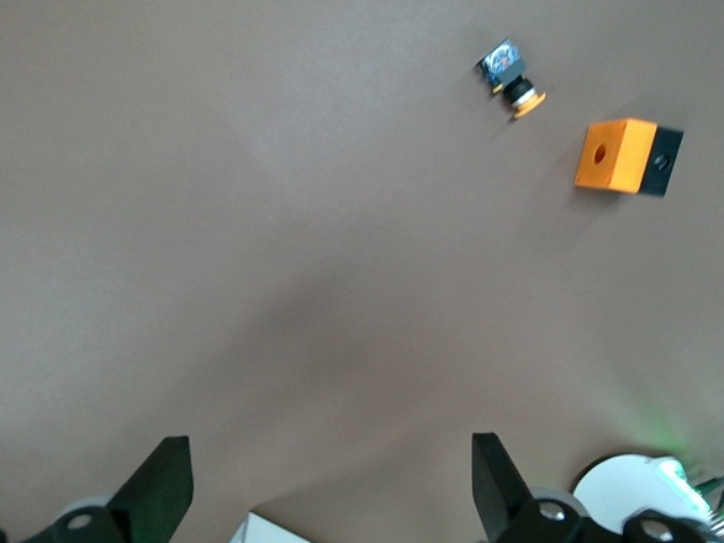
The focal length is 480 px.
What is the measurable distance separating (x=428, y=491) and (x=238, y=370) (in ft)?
1.006

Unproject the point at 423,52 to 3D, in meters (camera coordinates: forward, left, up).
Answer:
(0.523, -0.068, 0.241)

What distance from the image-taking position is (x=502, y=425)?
2.084 ft

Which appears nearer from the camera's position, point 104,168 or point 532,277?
point 104,168

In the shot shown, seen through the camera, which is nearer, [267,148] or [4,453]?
[267,148]

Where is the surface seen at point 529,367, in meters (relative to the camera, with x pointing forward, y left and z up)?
(0.620, -0.218, -0.125)

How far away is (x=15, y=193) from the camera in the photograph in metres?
0.517

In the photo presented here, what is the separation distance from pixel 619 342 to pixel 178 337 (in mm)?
562

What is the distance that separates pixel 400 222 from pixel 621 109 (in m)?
0.292

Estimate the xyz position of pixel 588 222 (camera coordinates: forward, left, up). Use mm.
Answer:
(583, -279, 60)

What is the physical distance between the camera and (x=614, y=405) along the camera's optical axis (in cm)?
64.5

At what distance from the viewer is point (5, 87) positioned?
0.493m

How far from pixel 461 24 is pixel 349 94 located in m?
0.145

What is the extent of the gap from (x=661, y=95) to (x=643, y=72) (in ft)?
0.121

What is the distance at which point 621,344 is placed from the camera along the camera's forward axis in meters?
0.625

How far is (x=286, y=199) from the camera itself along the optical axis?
1.789ft

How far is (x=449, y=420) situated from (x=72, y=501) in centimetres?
49.5

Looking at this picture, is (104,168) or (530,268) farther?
(530,268)

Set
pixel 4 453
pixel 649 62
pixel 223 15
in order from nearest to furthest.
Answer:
pixel 223 15, pixel 649 62, pixel 4 453

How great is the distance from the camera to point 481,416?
2.066ft

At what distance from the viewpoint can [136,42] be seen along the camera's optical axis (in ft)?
1.622

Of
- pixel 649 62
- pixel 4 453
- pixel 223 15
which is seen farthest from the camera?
pixel 4 453

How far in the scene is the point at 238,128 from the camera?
0.524 meters
